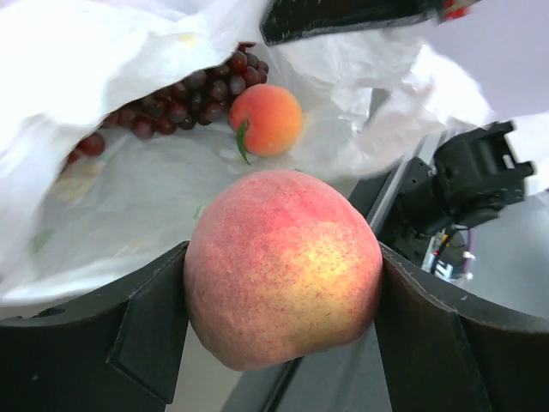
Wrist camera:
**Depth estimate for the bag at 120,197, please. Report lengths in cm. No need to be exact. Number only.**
30

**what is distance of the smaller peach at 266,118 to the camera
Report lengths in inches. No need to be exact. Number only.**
13

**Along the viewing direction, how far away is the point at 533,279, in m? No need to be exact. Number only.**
0.51

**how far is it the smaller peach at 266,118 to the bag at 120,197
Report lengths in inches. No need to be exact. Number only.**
6

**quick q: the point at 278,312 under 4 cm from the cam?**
no

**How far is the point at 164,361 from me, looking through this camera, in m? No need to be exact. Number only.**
0.11

